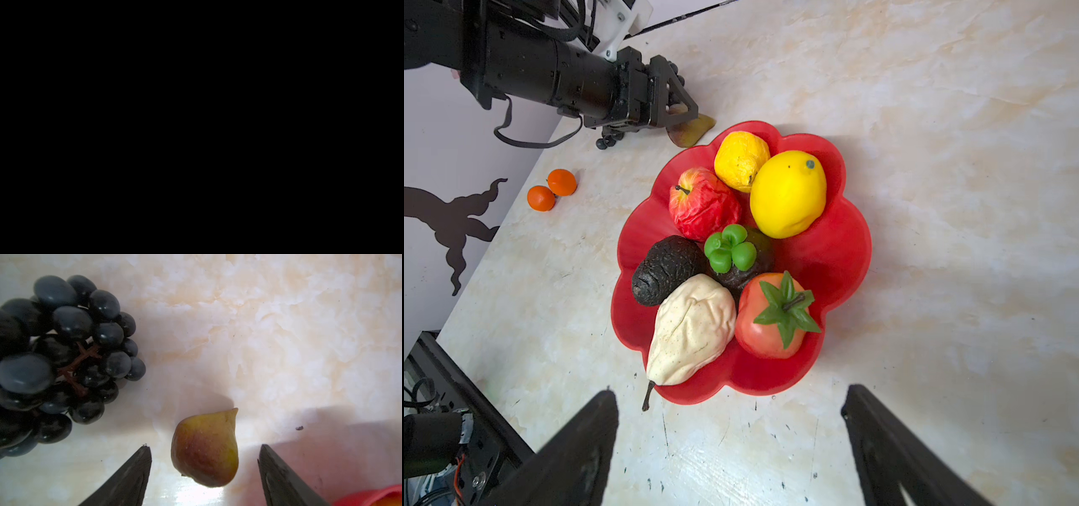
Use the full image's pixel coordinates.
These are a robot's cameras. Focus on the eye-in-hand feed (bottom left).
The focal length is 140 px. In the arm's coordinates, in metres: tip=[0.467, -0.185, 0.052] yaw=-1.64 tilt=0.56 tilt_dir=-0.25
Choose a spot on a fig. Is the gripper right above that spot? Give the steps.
Fig: at (206, 428)
Spot straight below the gripper: (203, 454)
Gap right in the image ≈ 0.002 m
Gap up in the image ≈ 0.017 m
Image right, in the arm's axes = (cos(yaw), sin(yaw)) = (cos(-1.64), sin(-1.64)) = (-0.069, -0.998)
Image up, in the arm's axes = (-sin(yaw), cos(yaw)) = (0.998, -0.069)
Move = gap right × image right + gap up × image up = 0.002 × (-0.069, -0.998) + 0.017 × (0.998, -0.069) = (0.017, -0.003) m
New position = tip + move = (0.467, -0.185) + (0.017, -0.003) = (0.484, -0.188) m
Length of the move = √(0.017² + (-0.003)²) = 0.017 m
Lined up (within 0.02 m)? 0.017 < 0.02, so yes
